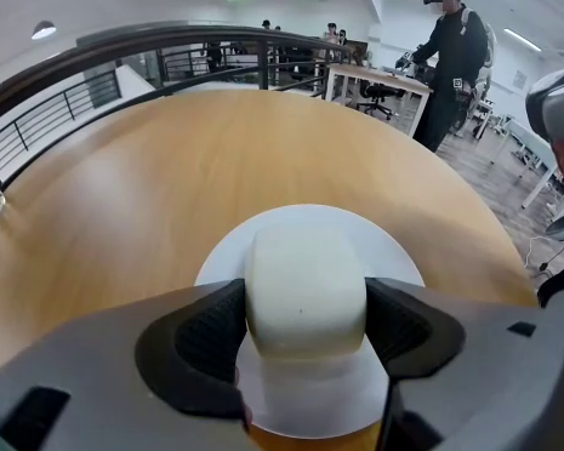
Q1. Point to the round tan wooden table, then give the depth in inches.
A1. x=158, y=171, 8 inches

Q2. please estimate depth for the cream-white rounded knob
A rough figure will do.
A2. 3 inches

